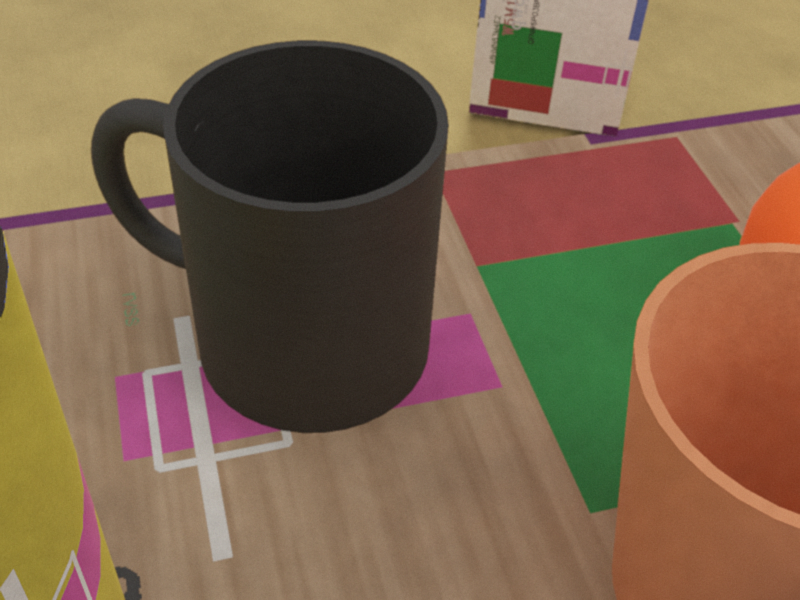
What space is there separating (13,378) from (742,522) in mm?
136

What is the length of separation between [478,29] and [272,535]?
21.4cm

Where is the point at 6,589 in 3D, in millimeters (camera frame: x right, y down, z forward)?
(-55, 40, 142)

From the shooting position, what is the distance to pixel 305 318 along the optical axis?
27.2 centimetres

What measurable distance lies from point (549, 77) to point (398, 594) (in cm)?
22.0

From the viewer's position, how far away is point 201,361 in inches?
12.67

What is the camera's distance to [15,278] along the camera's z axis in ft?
0.464

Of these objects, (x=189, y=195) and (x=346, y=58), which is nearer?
(x=189, y=195)

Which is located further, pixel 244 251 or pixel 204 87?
pixel 204 87

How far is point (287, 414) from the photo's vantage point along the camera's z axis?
30.3cm

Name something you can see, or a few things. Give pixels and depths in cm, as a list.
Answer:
- mug (287, 272): 25.9 cm

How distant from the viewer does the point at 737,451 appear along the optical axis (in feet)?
0.919

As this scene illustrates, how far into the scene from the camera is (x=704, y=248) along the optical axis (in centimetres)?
37.2

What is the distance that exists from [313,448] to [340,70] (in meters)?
0.112

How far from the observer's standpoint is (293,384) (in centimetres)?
29.2

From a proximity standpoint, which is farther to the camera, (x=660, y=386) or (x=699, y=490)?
(x=660, y=386)

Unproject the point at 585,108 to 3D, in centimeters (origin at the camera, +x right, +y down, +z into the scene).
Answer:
(7.5, -7.7, 41.0)

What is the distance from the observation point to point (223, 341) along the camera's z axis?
0.291 metres
